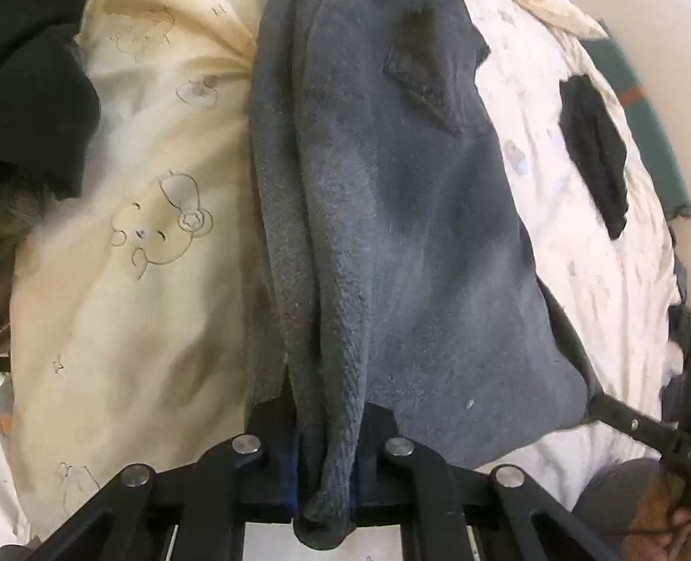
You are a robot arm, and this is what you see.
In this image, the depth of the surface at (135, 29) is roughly one hundred seventy-one millimetres.
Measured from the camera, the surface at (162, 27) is one hundred seventy-eight millimetres away.
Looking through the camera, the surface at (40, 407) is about one hundred eighteen millimetres away.
